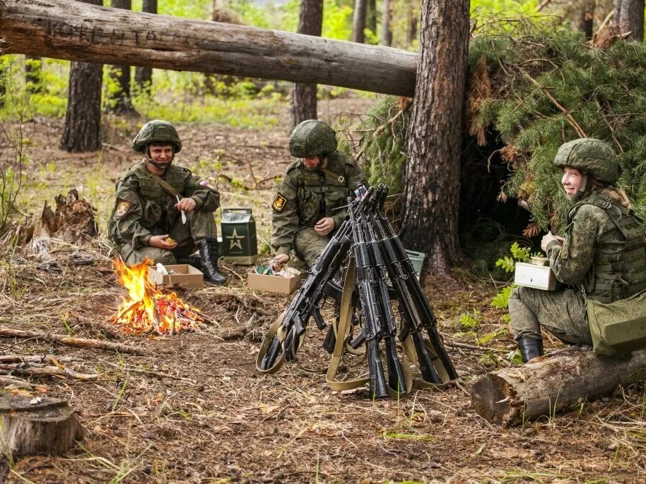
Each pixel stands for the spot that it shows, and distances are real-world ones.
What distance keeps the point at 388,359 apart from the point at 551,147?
2814 millimetres

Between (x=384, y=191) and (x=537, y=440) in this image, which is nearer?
(x=537, y=440)

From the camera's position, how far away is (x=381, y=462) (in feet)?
13.2

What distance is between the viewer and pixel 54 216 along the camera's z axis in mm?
8007

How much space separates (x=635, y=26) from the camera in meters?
11.0

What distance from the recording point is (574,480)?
3.82m

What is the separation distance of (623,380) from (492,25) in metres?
4.80

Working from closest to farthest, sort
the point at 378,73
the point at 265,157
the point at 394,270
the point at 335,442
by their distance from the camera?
1. the point at 335,442
2. the point at 394,270
3. the point at 378,73
4. the point at 265,157

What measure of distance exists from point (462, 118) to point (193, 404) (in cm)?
433

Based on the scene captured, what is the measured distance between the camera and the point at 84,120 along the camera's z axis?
41.2 feet

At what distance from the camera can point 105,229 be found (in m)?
8.64

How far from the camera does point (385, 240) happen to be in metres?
5.06

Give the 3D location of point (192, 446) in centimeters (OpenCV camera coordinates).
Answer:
(-70, 110, 412)

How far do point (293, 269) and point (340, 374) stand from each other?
2.14 meters

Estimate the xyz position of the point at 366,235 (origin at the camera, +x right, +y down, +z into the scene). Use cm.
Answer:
(29, -4, 508)

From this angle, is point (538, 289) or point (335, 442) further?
point (538, 289)

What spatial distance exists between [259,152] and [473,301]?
23.1 ft

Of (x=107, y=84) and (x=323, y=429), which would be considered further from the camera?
(x=107, y=84)

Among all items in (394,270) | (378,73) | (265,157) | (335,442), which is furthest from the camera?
(265,157)

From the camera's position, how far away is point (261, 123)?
622 inches

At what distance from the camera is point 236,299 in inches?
271

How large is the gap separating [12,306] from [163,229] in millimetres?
1954

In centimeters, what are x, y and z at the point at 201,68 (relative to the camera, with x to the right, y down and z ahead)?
(-107, -154, 677)
